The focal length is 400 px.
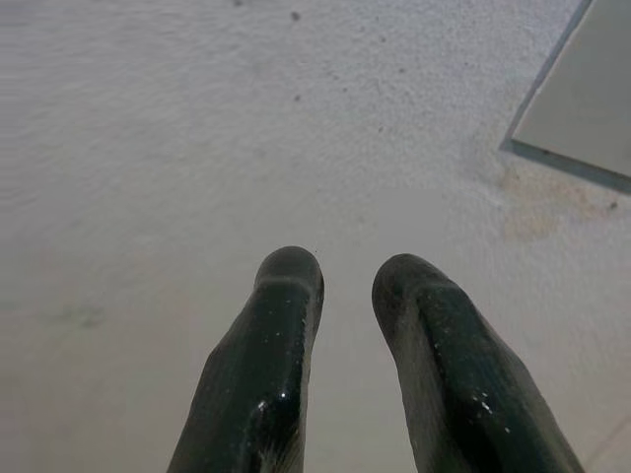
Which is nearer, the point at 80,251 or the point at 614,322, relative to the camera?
the point at 80,251

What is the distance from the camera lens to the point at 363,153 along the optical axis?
20.3 cm

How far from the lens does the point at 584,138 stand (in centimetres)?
21.3

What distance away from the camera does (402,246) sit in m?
0.23

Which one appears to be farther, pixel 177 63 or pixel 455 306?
pixel 177 63

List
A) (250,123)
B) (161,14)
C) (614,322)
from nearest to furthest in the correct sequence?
(161,14), (250,123), (614,322)

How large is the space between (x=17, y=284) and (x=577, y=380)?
39.8 cm

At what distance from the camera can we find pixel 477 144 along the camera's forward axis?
0.21m

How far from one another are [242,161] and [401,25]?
0.10 meters

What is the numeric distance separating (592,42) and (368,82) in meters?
0.11

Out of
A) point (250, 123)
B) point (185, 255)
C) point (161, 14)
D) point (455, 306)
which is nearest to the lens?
point (455, 306)

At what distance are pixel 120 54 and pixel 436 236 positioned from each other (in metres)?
0.18

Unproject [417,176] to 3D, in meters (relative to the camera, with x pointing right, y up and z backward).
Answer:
(0.052, 0.031, -0.213)

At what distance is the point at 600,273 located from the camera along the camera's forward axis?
0.881 ft

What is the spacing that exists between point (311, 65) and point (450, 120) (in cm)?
7.4

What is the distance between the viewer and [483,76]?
190mm

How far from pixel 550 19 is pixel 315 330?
0.18 m

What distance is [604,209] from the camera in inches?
9.49

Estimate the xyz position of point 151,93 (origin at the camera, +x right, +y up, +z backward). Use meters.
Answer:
(-0.073, 0.062, -0.174)

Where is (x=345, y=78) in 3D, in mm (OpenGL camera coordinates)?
(12, 72, -183)

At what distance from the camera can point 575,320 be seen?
28.9cm

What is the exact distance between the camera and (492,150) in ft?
0.69
